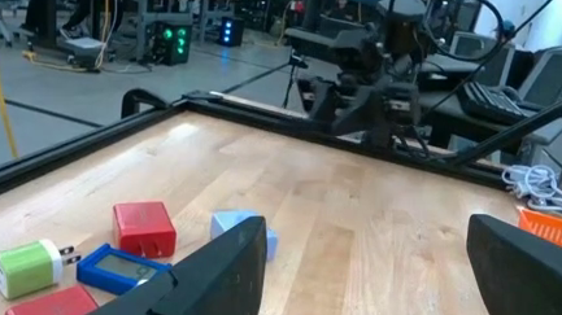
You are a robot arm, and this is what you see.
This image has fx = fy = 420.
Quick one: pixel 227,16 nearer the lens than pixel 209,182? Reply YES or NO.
NO

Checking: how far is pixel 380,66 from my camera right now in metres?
Depth: 0.539 meters.

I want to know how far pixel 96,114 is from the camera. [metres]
Around 3.061 meters.

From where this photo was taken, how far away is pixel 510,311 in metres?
0.082 meters.

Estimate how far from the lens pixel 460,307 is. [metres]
That's 0.384 meters.

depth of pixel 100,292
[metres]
Pixel 100,292 sits about 0.337 meters away.

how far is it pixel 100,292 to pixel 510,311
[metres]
0.323 meters

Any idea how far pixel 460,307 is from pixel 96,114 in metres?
Roughly 3.070 meters in a straight line.

